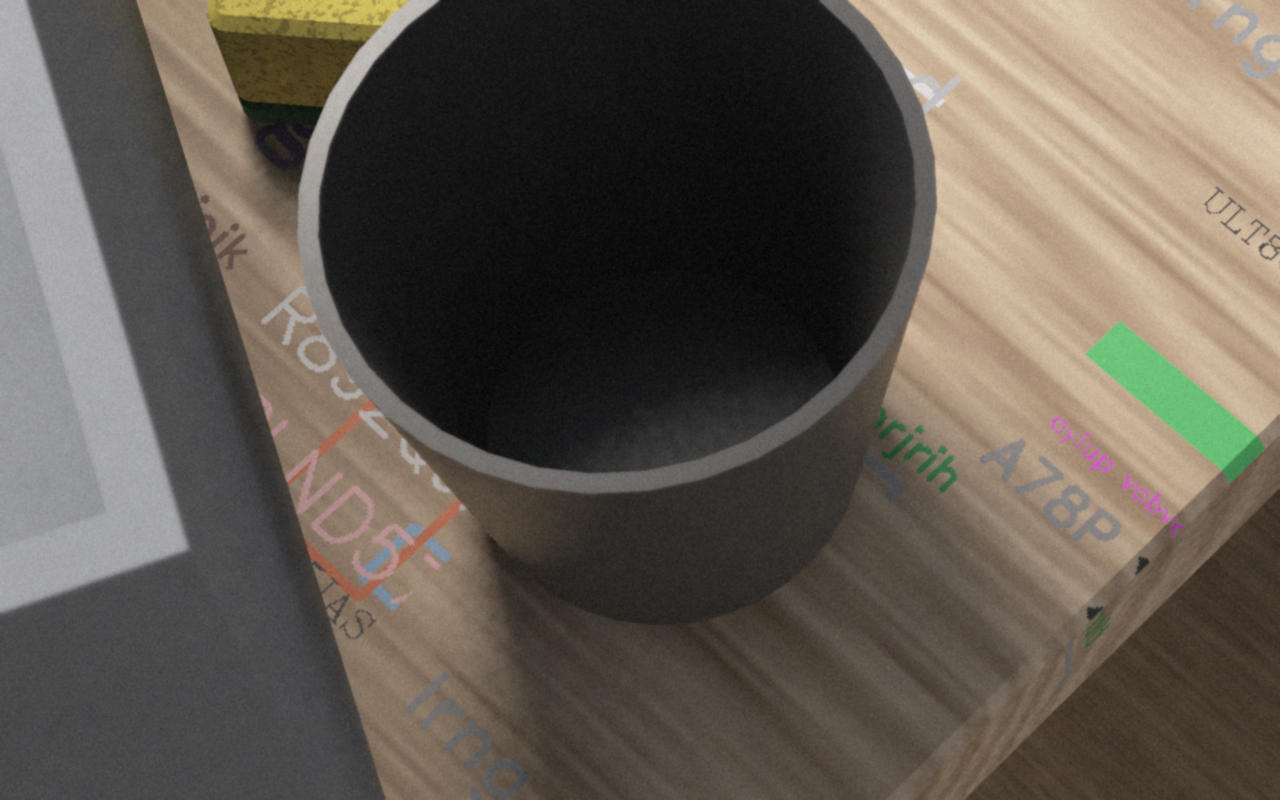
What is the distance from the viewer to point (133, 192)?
47.4cm

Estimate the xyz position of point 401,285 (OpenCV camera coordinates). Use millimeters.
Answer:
(-36, -17, 575)

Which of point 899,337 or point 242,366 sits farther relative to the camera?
point 242,366

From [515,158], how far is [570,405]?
0.154 feet

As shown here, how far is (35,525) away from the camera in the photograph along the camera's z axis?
61.6 cm

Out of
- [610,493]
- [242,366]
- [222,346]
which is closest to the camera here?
[610,493]

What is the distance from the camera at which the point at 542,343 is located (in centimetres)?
62.0

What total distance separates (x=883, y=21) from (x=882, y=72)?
104 millimetres

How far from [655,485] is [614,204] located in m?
0.10

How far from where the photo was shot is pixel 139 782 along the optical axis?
421mm

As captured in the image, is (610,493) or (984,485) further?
(984,485)

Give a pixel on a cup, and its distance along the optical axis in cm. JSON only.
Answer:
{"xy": [626, 276], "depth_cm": 62.3}

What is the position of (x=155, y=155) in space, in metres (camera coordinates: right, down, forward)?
(-0.071, -0.036, 0.553)

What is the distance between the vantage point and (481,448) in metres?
0.61

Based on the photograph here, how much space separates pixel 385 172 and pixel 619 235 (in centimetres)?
6.2

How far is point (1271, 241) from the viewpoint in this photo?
2.033 ft

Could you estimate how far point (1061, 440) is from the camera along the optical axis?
608mm

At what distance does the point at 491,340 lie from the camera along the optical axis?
0.61 m
